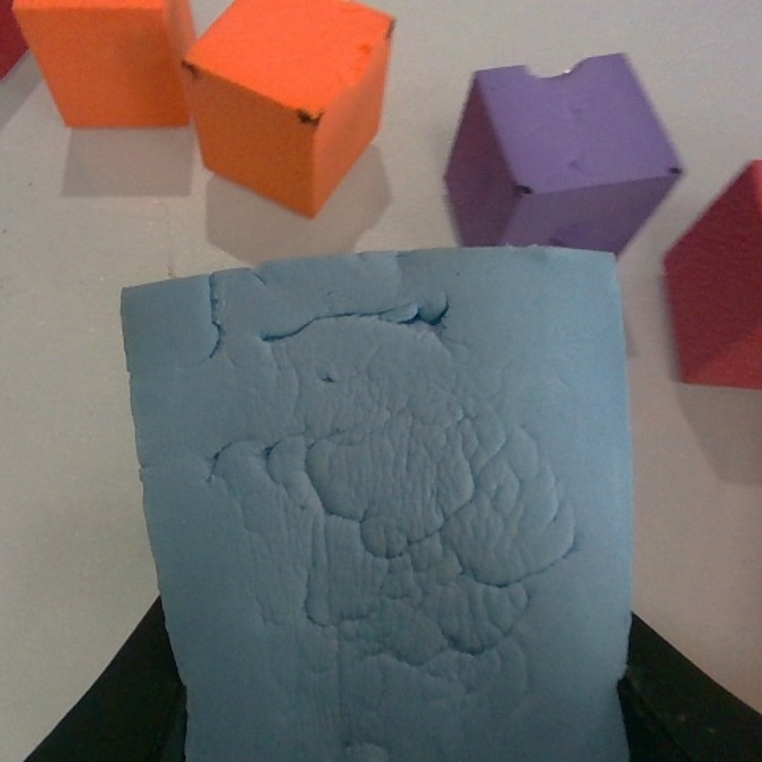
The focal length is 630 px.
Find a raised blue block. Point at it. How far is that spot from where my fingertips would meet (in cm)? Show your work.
Where the fingertips would meet: at (339, 530), depth ≈ 10.0 cm
Raised blue block: at (384, 526), depth ≈ 6.7 cm
Forward = object depth - fingertip depth = 6.7 - 10.0 = -3.3 cm
Right of the fingertips ≈ 0.2 cm
Down from the fingertips ≈ -0.8 cm
Straight-line distance = √(forward² + right² + down²) = √((-3.3)² + 0.2² + (-0.8)²) = 3.4 cm
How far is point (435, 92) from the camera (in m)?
0.315
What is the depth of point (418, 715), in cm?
6.5
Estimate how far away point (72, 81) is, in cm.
28.3
